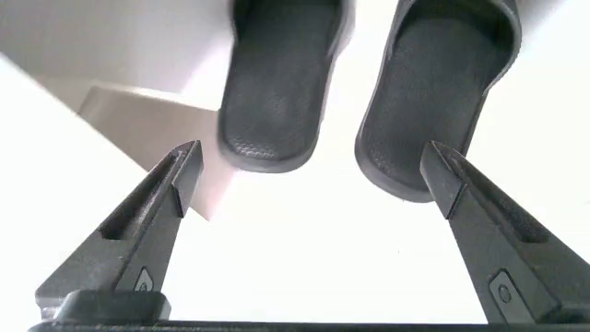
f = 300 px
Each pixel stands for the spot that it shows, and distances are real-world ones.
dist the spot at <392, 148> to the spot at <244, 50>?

Approximately 12.0 centimetres

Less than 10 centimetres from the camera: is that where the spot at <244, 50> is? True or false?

False

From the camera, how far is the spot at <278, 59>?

Approximately 20.3 centimetres

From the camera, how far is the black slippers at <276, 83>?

Approximately 19.8 centimetres

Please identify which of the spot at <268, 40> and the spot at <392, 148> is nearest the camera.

The spot at <392, 148>

